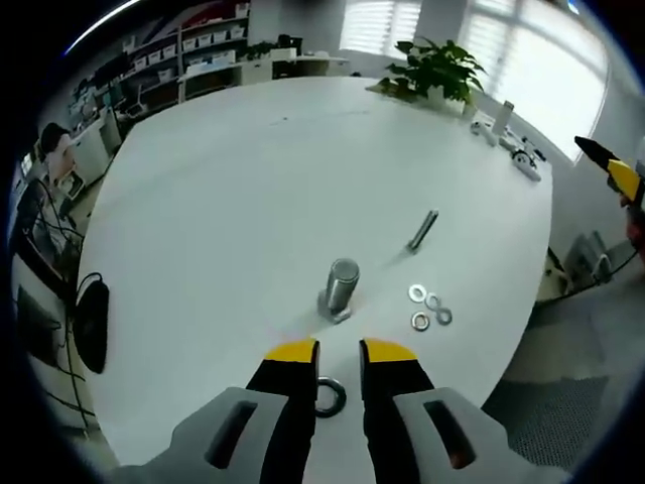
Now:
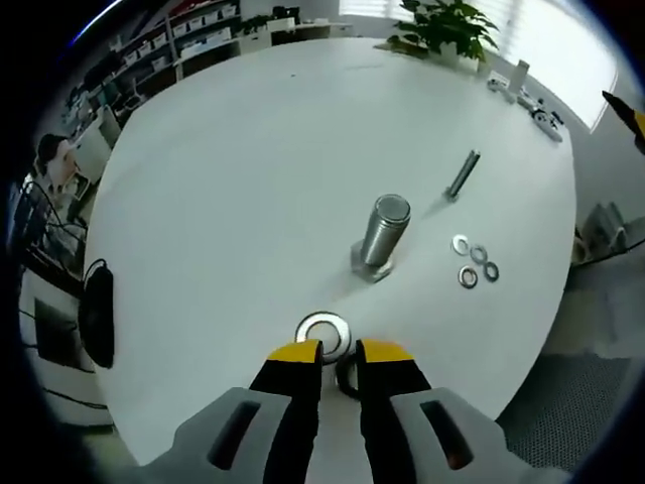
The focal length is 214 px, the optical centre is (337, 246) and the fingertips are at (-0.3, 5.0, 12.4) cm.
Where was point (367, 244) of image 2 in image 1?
[329, 293]
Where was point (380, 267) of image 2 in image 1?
[340, 312]
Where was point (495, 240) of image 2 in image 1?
[452, 288]
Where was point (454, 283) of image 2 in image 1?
[406, 327]
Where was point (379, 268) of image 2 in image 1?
[339, 313]
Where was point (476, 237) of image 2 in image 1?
[433, 286]
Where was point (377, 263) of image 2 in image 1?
[337, 309]
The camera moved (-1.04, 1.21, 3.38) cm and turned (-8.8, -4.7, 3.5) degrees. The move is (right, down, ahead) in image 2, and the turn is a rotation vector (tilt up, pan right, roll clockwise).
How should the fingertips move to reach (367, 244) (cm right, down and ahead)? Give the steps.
Same point in image 1: (329, 293)
Lens distortion: small
Without the rotation = (329, 293) rotated by (8.8, 4.7, -3.5) degrees = (348, 259)
Shift in x = 348 − 367 = -19 px
Pixels from centre = 348 − 337 = 11 px
Depth = (focal length × move right − pixels from centre × move ahead) / shift = (214 × (-1.04) − 11 × 3.38) / (-19) = (-222.56 − 37.18) / (-19) = -259.74 / (-19) = 13.7 cm
Right of the camera = (x − centre x) × depth / focal length = (367 − 337) × 13.7 / 214 = 1.9 cm
Down from the camera = (y − centre y) × depth / focal length = (244 − 246) × 13.7 / 214 = -0.1 cm
Offset = (right, down, depth) − fingertips = (1.9, -0.1, 13.7) − (-0.3, 5.0, 12.4) = (2.2, -5.1, 1.3) cm
Between the fingers? no
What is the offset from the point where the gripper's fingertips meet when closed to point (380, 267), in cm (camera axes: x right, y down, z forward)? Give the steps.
Same point in image 1: (340, 312)
Lens distortion: small
Without the rotation = (340, 312) rotated by (8.8, 4.7, -3.5) degrees = (360, 277)
Shift in x = 360 − 380 = -20 px
Pixels from centre = 360 − 337 = 23 px
Depth = (focal length × move right − pixels from centre × move ahead) / shift = (214 × (-1.04) − 23 × 3.38) / (-20) = (-222.56 − 77.74) / (-20) = -300.3 / (-20) = 15.0 cm
Right of the camera = (x − centre x) × depth / focal length = (380 − 337) × 15.0 / 214 = 3.0 cm
Down from the camera = (y − centre y) × depth / focal length = (267 − 246) × 15.0 / 214 = 1.5 cm
Offset = (right, down, depth) − fingertips = (3.0, 1.5, 15.0) − (-0.3, 5.0, 12.4) = (3.3, -3.5, 2.6) cm
Between the fingers? no
